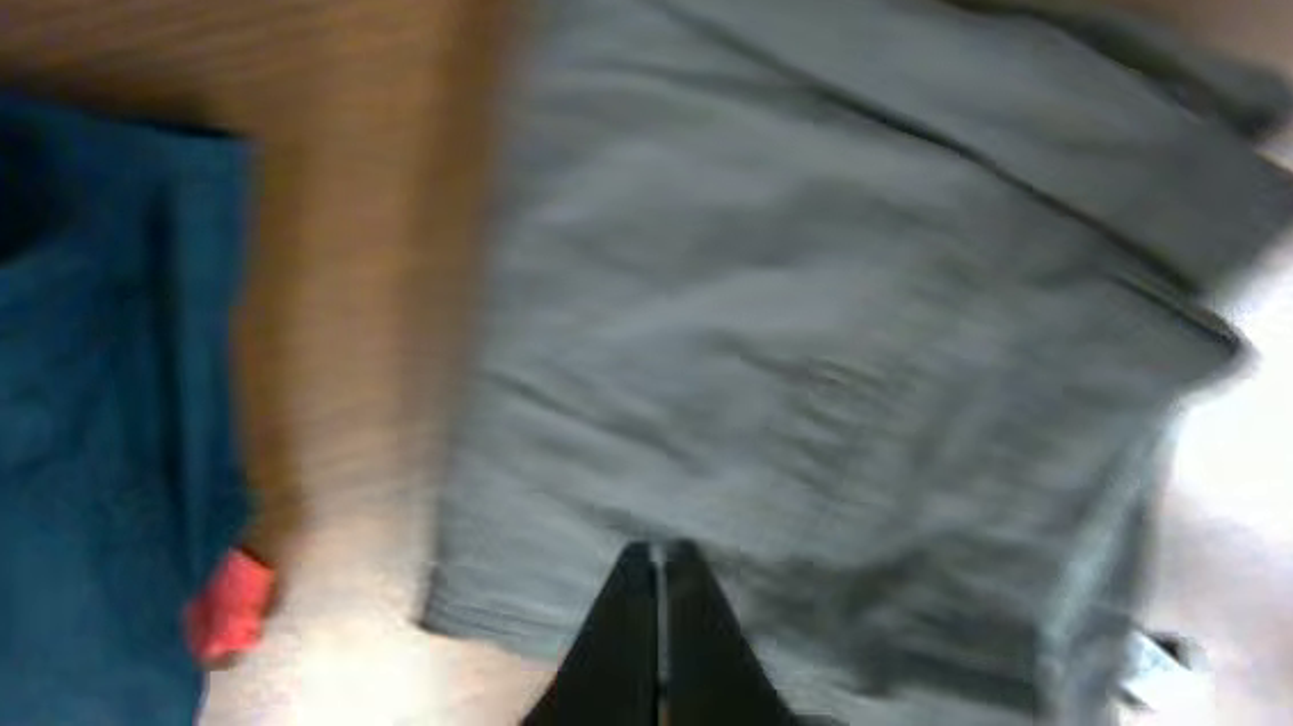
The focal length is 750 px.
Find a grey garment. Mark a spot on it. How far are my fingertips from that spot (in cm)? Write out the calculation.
Where the fingertips would meet: at (662, 578), depth ≈ 9.5 cm
Grey garment: at (882, 211), depth ≈ 26.4 cm
Ahead = object depth - fingertip depth = 26.4 - 9.5 = 16.9 cm
Right of the fingertips ≈ 7.7 cm
Down from the fingertips ≈ -7.1 cm
Total distance = sqrt(ahead^2 + right^2 + down^2) = sqrt(16.9^2 + 7.7^2 + (-7.1)^2) = 19.9 cm
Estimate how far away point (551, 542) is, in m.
0.297
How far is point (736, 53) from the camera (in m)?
0.260
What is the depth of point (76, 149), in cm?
23.5
